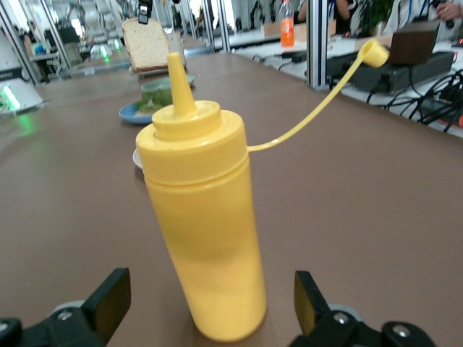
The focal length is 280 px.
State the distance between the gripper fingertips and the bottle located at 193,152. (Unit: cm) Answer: The fingertips are 7.8cm from the bottle located at 193,152.
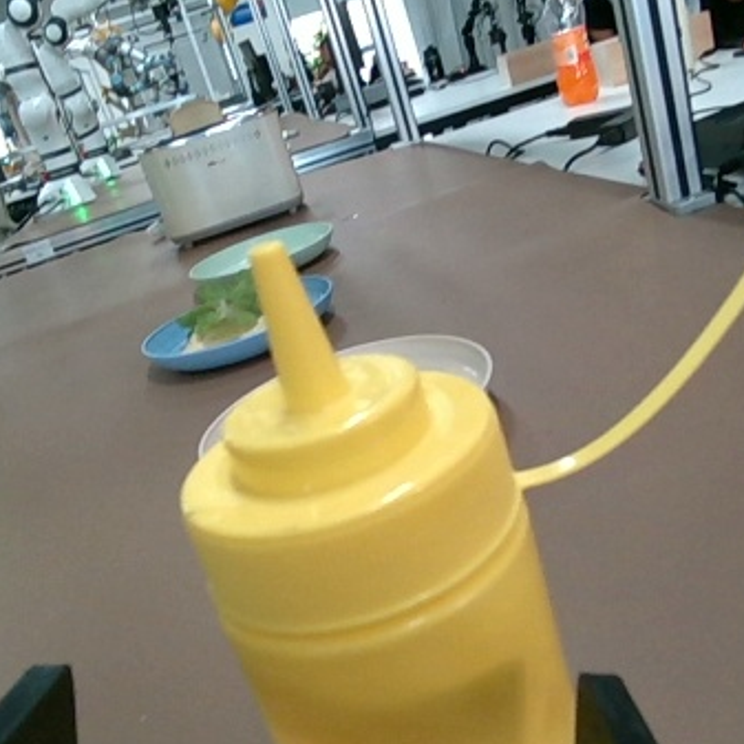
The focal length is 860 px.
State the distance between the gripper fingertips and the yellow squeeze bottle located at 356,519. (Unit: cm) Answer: The fingertips are 5.0cm from the yellow squeeze bottle located at 356,519.
